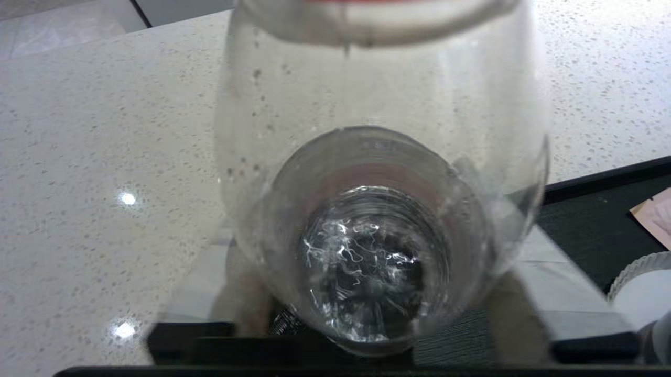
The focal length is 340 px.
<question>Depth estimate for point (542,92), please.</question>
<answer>28cm from the camera.</answer>
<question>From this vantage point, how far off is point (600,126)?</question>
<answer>It's 25cm away.</answer>
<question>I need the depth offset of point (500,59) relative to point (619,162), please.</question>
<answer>7cm, approximately.</answer>
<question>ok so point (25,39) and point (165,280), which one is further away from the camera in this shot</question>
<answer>Point (25,39) is farther.</answer>
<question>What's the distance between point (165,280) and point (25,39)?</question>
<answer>Looks like 236cm.</answer>
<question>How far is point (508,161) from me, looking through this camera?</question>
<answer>Looks like 26cm.</answer>
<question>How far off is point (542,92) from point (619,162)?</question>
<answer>roughly 8cm</answer>
